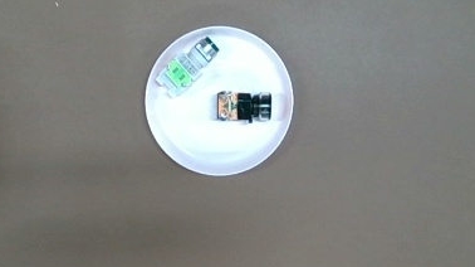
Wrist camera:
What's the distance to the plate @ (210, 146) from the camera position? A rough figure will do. approximately 63 centimeters
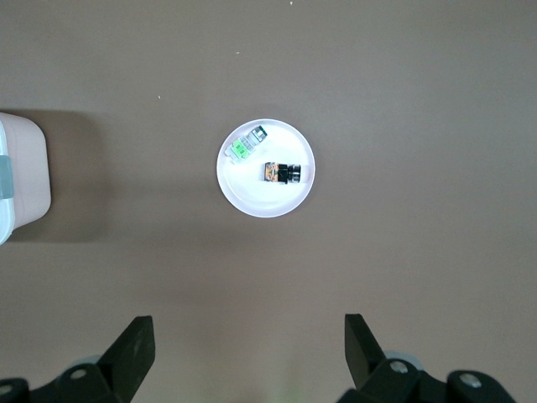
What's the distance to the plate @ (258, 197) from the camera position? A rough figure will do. approximately 63 centimeters
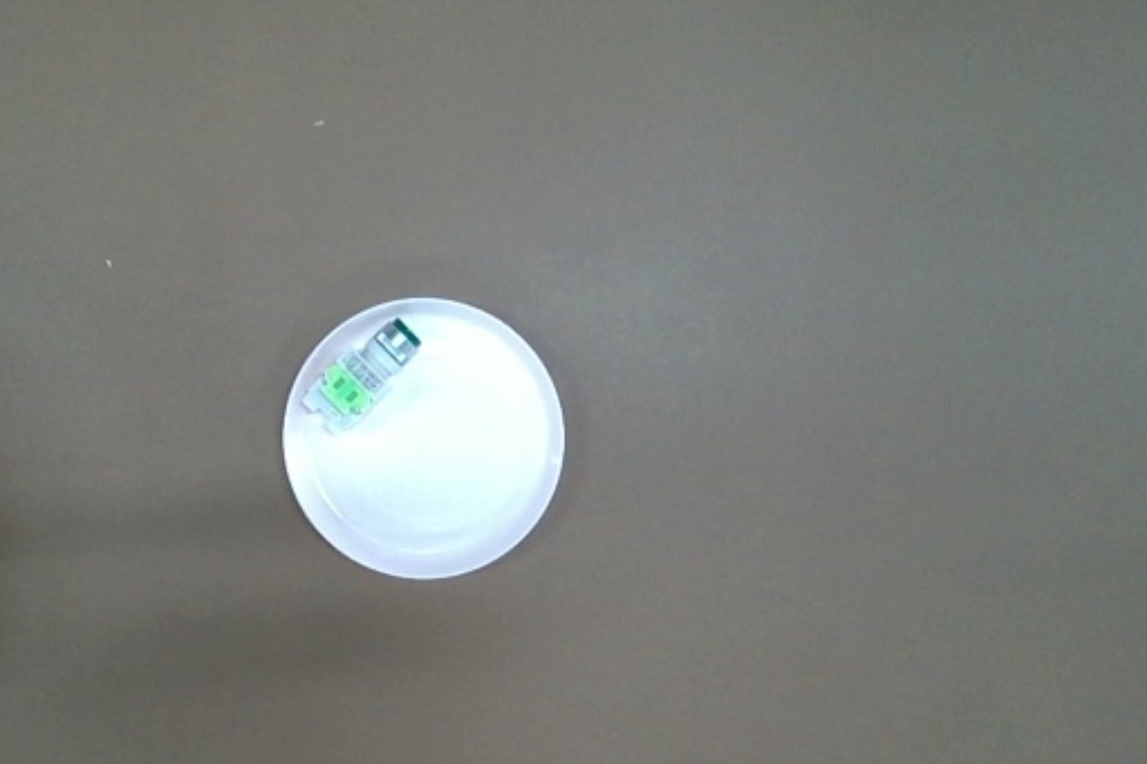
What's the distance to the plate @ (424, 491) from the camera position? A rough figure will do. approximately 59 centimeters
